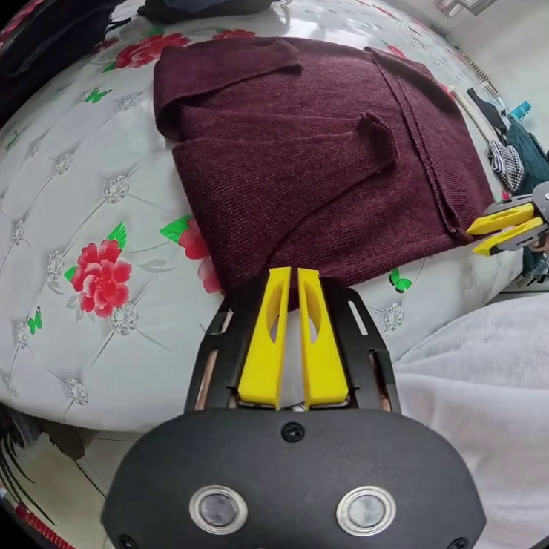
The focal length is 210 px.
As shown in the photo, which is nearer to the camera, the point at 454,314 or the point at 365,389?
the point at 365,389

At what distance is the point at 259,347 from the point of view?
7.7cm

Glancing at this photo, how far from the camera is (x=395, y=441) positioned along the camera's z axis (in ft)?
0.131

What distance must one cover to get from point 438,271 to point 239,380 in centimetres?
28.0

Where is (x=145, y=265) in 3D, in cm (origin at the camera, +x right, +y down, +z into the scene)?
(-11.8, -0.7, 17.1)

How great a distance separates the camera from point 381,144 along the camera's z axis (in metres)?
0.190

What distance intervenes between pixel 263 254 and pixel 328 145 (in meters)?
0.136

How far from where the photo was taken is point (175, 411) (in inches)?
6.31

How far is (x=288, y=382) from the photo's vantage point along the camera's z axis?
0.593ft

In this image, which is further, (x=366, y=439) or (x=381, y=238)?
(x=381, y=238)

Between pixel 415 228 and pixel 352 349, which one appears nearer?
pixel 352 349

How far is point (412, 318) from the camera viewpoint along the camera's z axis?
8.17 inches

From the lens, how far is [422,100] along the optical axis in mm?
247

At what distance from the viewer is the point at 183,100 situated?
0.161 meters

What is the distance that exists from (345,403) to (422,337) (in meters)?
0.221

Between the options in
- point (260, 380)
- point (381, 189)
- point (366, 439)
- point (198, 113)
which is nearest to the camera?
point (366, 439)

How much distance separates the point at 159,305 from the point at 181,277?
3.2 centimetres

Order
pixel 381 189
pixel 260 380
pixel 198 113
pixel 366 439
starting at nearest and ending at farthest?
pixel 366 439 → pixel 260 380 → pixel 198 113 → pixel 381 189

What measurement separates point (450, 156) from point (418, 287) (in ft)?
0.878

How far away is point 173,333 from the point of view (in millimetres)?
168

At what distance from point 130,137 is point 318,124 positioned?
0.702ft

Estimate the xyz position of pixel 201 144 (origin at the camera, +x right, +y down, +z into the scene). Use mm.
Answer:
(-68, -114, 160)

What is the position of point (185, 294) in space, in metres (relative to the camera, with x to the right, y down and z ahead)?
(-0.078, 0.018, 0.174)
